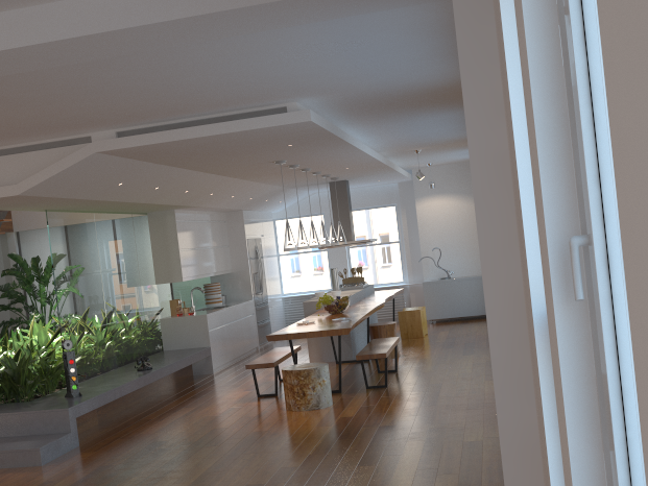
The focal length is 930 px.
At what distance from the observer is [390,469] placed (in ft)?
20.5

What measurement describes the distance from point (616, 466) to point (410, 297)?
51.2ft

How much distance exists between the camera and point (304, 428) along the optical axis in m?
7.99

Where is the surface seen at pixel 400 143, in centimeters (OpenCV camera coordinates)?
(94, -123, 1161)

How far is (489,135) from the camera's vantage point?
3.04 metres

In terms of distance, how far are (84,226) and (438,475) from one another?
594cm

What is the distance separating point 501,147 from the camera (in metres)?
3.03

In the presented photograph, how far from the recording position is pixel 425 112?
29.2 ft

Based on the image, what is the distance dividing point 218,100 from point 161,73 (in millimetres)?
1240

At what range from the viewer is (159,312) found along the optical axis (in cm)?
1253

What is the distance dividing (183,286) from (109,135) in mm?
6234

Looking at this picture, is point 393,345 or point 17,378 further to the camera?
point 393,345

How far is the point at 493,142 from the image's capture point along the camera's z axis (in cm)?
303

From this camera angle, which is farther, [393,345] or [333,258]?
[333,258]

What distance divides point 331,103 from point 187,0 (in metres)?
3.64

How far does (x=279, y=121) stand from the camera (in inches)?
284

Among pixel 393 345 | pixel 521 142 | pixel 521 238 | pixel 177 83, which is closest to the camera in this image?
pixel 521 142

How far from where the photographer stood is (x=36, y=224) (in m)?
13.4

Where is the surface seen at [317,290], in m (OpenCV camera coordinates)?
(-0.12, 0.89, 17.38)

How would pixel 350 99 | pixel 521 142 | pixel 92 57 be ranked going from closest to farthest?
1. pixel 521 142
2. pixel 92 57
3. pixel 350 99

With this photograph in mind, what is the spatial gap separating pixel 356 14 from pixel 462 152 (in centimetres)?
998

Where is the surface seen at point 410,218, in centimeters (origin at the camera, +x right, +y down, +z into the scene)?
(156, -44, 1689)

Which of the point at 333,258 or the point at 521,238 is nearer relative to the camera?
the point at 521,238
